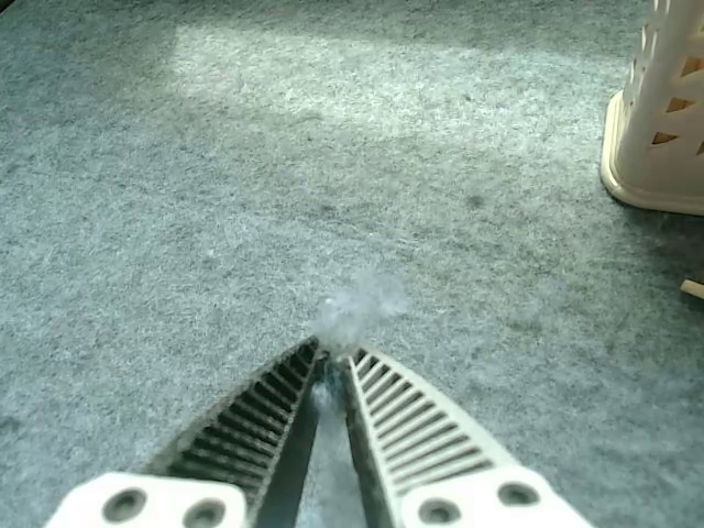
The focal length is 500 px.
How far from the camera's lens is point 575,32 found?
0.271 meters

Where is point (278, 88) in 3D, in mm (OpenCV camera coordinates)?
(-43, -103, 291)

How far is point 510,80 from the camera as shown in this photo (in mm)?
260

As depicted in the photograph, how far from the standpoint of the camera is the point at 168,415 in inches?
7.67

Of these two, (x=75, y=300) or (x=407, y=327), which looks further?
(x=75, y=300)

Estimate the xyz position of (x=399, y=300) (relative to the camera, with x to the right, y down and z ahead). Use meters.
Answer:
(0.020, 0.015, 0.203)

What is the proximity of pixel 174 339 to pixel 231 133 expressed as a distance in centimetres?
12.3

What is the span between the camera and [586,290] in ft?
0.628

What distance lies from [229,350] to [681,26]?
0.195 metres

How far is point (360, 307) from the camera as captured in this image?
20.5 centimetres

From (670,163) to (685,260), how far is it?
0.123 feet

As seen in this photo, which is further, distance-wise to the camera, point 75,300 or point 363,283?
point 75,300

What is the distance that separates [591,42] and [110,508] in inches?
11.62

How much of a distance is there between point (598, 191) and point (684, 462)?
0.110m

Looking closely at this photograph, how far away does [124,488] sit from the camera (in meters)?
0.073

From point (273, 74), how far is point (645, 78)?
0.662 feet

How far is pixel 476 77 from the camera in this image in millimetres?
266

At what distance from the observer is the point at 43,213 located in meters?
0.269

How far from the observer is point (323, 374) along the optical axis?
125 millimetres

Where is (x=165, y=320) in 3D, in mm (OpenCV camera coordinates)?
(-82, 25, 218)

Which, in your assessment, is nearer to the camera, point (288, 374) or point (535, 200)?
point (288, 374)

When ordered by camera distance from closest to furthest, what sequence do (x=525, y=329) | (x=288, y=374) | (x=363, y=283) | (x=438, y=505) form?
1. (x=438, y=505)
2. (x=288, y=374)
3. (x=525, y=329)
4. (x=363, y=283)

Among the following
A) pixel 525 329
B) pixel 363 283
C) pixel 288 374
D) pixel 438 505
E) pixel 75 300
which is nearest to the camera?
pixel 438 505
